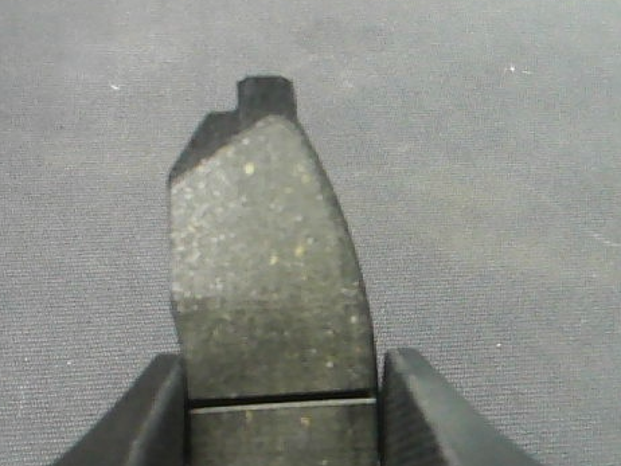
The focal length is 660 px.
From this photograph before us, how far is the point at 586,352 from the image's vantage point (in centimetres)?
34.8

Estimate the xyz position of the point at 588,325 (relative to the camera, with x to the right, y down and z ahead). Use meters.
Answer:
(0.146, 0.049, 0.358)

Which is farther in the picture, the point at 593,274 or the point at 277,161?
the point at 593,274

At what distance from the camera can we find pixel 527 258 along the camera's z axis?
38.5 cm

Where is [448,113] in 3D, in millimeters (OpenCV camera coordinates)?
(94, -82, 457)

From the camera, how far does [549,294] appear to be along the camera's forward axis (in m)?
0.37

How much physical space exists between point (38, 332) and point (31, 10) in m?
0.28

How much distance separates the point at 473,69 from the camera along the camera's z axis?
1.607ft

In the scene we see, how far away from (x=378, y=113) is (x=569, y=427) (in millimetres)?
230

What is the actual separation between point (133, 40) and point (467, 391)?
1.097 feet

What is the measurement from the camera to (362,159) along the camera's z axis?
1.388ft

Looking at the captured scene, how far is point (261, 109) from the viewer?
126mm

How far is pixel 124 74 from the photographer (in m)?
0.46

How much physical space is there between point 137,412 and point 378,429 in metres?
0.05

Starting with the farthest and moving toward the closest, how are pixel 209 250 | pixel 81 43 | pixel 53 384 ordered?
pixel 81 43 → pixel 53 384 → pixel 209 250

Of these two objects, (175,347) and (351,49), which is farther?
(351,49)

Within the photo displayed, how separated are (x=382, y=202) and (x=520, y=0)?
0.875 feet

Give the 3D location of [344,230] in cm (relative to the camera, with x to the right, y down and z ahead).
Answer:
(0.6, 0.0, 11.7)

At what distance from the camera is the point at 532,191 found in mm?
417

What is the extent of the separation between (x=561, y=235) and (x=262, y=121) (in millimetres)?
318

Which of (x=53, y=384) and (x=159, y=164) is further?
(x=159, y=164)

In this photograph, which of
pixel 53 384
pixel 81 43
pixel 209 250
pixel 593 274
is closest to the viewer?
pixel 209 250

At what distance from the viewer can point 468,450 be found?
8.6cm
